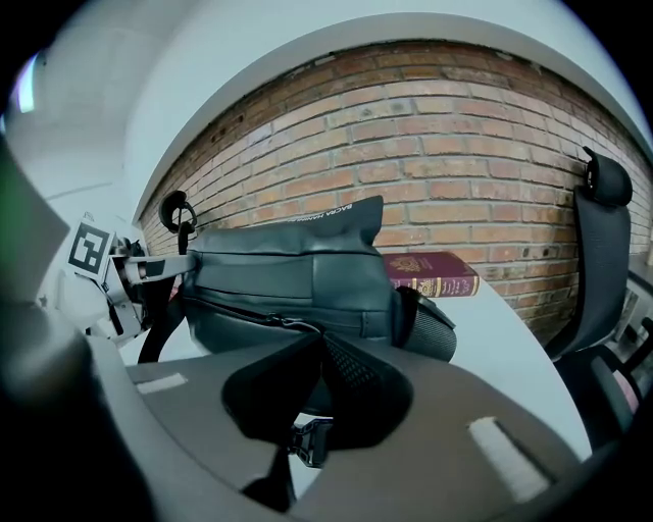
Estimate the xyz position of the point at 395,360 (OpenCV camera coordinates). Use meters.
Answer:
(0.034, 0.050, 0.063)

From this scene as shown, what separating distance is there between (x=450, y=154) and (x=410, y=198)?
16.2 cm

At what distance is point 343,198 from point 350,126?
0.671 feet

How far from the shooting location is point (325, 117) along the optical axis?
0.35m

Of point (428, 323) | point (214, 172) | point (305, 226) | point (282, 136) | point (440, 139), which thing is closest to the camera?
point (428, 323)

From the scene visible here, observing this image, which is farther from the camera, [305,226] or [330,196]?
[330,196]

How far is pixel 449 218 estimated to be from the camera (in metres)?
0.34

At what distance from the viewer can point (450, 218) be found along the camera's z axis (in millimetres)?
334

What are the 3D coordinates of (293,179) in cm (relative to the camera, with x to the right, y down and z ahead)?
(-10.3, -24.7, 44.9)

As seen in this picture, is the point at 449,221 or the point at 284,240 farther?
the point at 449,221

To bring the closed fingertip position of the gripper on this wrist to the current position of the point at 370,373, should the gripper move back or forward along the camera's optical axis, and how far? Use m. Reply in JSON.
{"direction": "back", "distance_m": 0.045}

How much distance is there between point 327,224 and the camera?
0.13 metres

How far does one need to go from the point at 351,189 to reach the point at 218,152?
0.61 m

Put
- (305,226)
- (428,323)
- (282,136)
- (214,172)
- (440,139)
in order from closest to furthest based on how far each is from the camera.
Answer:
1. (428,323)
2. (305,226)
3. (440,139)
4. (282,136)
5. (214,172)

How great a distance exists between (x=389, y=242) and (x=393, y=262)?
8.0cm

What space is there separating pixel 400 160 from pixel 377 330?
0.41 meters

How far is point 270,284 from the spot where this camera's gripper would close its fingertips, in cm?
5.8

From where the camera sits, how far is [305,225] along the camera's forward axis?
14.2 centimetres

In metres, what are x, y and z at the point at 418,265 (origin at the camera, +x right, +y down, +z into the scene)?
(0.212, 0.017, 0.318)

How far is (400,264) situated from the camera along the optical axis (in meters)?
0.34

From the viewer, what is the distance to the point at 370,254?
0.11 metres

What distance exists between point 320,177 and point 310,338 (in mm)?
435

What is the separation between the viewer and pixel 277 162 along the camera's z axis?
17.62 inches

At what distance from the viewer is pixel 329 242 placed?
0.12 metres

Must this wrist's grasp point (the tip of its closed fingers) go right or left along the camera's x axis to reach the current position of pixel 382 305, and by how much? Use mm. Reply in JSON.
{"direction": "right", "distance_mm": 48}

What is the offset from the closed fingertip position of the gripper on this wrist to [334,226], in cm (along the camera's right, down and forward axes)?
(1.4, -8.0, 2.4)

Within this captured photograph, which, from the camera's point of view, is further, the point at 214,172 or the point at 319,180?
the point at 214,172
